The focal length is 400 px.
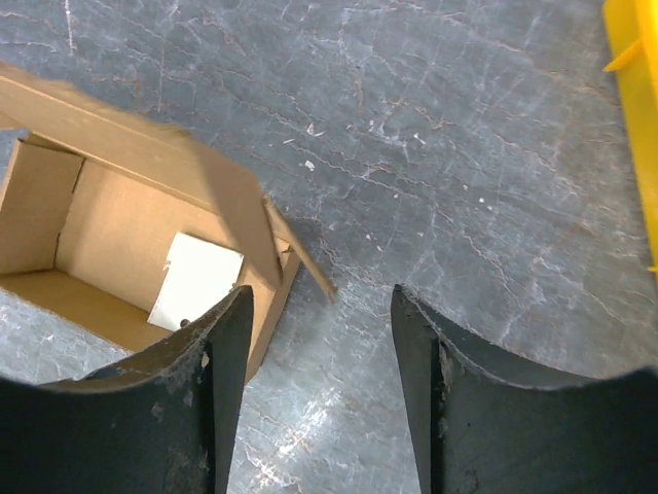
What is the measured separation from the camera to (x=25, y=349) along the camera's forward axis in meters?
0.30

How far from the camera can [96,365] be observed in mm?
294

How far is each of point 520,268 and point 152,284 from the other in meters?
0.25

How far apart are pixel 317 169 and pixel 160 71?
0.14 m

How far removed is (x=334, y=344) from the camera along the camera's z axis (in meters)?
0.27

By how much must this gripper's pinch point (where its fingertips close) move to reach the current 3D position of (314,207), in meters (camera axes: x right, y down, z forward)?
(-0.007, -0.046, 0.128)

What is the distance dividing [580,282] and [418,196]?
0.377 feet

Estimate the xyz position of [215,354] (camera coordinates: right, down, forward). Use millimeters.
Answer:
(-27, 26, 97)

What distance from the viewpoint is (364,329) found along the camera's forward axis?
0.27 metres

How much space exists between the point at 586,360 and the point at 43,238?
0.37m

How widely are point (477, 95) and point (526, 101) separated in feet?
0.10

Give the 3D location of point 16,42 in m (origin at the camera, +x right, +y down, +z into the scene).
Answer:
(-0.247, -0.163, 0.317)

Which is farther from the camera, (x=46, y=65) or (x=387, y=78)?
(x=46, y=65)

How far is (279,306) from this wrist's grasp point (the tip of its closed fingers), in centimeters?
12.0

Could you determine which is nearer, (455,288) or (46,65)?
(455,288)

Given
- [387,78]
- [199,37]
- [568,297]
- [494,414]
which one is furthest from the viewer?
[199,37]

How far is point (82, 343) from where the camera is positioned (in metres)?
0.30

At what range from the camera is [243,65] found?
29.0 centimetres

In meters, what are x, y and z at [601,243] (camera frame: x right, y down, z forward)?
(0.173, -0.003, 0.251)

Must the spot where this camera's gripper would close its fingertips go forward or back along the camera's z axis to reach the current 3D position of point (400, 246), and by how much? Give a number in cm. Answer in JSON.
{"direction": "forward", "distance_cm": 11.9}

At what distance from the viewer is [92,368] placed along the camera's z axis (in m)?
0.29

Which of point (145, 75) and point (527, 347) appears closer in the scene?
point (527, 347)

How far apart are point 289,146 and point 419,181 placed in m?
0.09

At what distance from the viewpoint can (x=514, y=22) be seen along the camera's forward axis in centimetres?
26.5

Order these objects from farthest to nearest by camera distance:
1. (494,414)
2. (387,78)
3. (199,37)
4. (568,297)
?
(199,37) > (387,78) > (568,297) > (494,414)

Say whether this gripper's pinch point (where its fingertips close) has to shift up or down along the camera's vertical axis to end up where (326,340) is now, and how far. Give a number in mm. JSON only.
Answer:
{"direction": "down", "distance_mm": 44}

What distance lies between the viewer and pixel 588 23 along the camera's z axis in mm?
258
